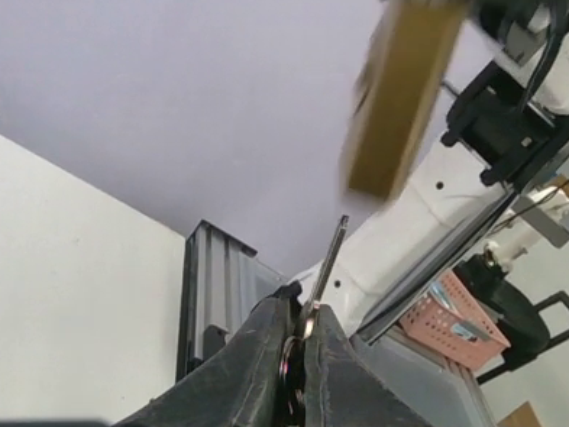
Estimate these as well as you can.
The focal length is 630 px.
What distance is the surface at (62, 330) from the camera at in cm? Format: JSON
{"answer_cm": 56.0}
Could you estimate how much farther the surface at (494, 407) is from the camera than the surface at (430, 297) in cm? Format: JSON
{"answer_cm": 179.1}
what depth is the surface at (110, 282) at
Use cm. Format: JSON
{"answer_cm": 65.6}
the depth at the surface at (26, 319) in cm? Format: JSON
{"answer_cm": 54.6}
Camera distance of the surface at (45, 246) in cm? Format: JSON
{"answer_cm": 63.1}
